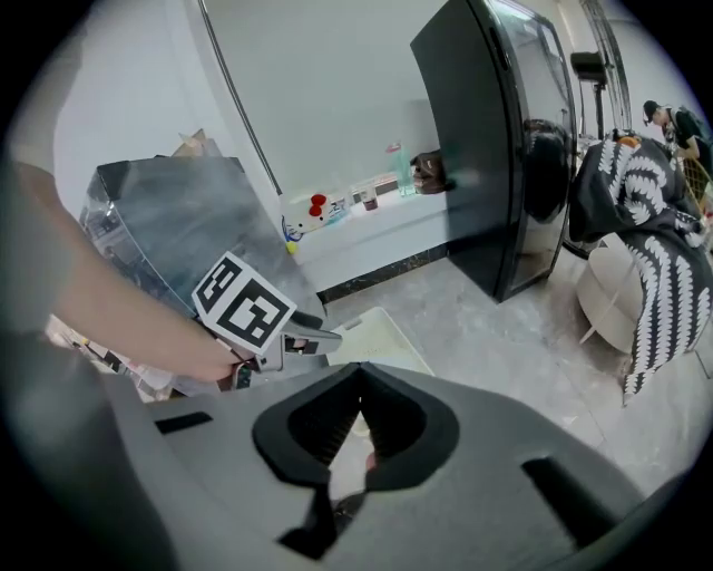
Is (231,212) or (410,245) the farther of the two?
(410,245)

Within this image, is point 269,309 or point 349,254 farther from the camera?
point 349,254

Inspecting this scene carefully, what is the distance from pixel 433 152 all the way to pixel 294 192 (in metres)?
0.742

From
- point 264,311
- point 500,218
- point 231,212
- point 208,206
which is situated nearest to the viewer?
point 264,311

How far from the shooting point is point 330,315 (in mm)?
893

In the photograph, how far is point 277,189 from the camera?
0.753 meters

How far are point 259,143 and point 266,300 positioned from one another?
2.983 ft

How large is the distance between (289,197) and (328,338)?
693mm

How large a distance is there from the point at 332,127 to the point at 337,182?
10.73 inches

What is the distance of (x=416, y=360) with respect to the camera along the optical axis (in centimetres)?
45.7

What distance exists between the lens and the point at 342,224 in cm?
73.0

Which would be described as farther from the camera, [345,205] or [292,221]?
[345,205]

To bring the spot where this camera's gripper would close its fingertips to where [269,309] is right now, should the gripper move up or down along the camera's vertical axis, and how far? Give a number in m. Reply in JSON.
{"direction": "up", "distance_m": 0.026}

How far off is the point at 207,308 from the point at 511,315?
0.880 m

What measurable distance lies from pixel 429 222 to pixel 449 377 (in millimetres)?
699

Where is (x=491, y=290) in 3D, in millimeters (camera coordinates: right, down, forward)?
(570, 39, 609)

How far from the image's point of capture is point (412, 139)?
0.707 meters

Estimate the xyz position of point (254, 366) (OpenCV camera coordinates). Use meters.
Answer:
(-0.117, 0.096, 0.161)

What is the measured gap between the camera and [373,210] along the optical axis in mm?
751

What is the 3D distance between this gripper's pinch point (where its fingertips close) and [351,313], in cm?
75.3

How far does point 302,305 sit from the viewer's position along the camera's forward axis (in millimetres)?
659

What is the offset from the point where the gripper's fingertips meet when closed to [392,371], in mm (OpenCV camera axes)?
(27, 0, -16)

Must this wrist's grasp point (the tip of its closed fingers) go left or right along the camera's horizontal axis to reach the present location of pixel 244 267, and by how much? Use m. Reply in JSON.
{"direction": "left", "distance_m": 0.101}

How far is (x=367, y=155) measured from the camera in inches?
28.89

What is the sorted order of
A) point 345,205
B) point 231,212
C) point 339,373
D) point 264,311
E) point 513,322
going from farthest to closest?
1. point 345,205
2. point 513,322
3. point 231,212
4. point 264,311
5. point 339,373

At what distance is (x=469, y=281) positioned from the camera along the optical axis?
74.7 cm

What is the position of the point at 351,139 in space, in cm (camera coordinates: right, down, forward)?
(-3.3, -68.9, 67.9)
